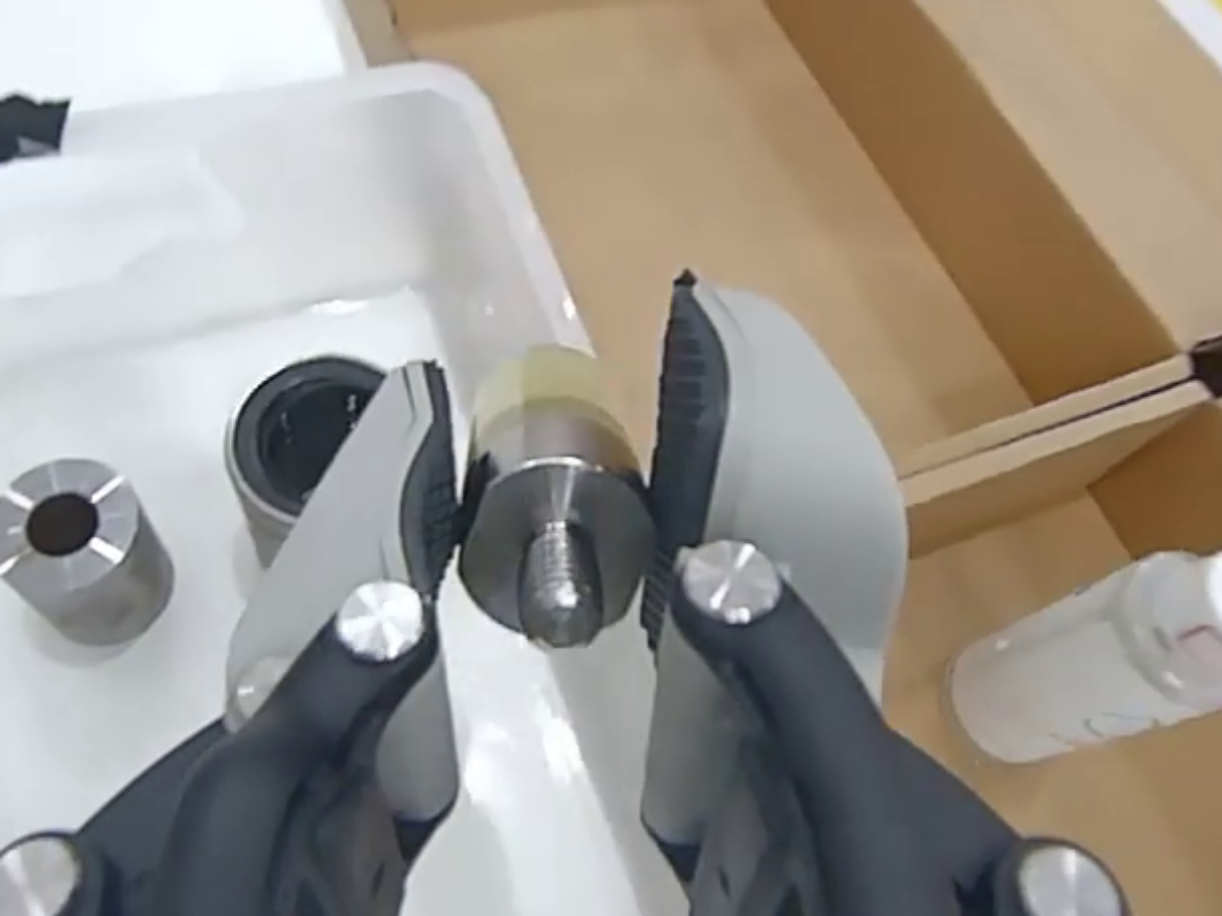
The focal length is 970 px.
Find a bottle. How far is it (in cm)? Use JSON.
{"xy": [1164, 639], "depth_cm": 22.9}
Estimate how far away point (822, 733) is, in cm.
7.6
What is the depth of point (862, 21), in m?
0.427
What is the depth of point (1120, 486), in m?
0.350
